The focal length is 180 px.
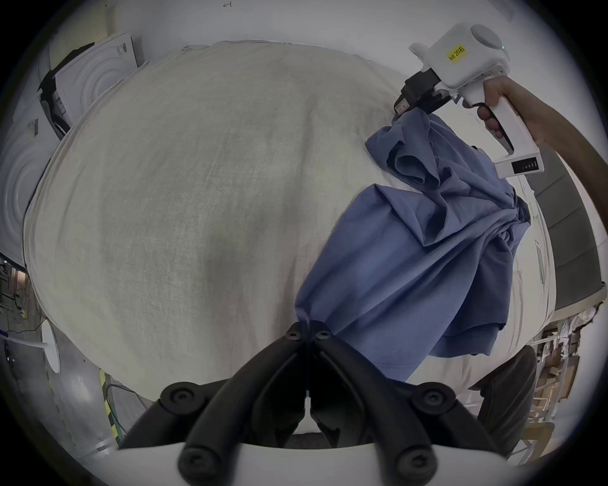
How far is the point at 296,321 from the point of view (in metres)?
0.111

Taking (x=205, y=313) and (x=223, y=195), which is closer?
(x=205, y=313)

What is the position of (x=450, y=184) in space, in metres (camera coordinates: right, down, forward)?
(0.176, -0.071, 0.164)

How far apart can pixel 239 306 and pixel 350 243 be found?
0.304ft

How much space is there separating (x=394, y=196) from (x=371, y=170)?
37 mm

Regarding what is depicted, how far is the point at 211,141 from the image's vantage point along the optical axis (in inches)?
5.83

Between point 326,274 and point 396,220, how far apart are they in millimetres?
84

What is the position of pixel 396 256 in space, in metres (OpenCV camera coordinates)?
(0.078, 0.011, 0.141)

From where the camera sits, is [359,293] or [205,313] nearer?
[205,313]

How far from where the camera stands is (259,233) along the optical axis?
126 mm

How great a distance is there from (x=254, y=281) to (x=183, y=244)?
61 millimetres

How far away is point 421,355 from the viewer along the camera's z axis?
11.4 centimetres

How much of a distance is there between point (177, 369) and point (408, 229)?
0.223m

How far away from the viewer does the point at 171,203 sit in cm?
12.2

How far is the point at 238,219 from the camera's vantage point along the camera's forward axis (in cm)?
12.7

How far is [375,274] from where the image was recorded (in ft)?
0.438

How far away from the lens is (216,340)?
0.326ft

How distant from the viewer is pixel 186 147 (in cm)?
14.3

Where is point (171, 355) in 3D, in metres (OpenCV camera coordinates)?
(-0.094, 0.079, 0.088)
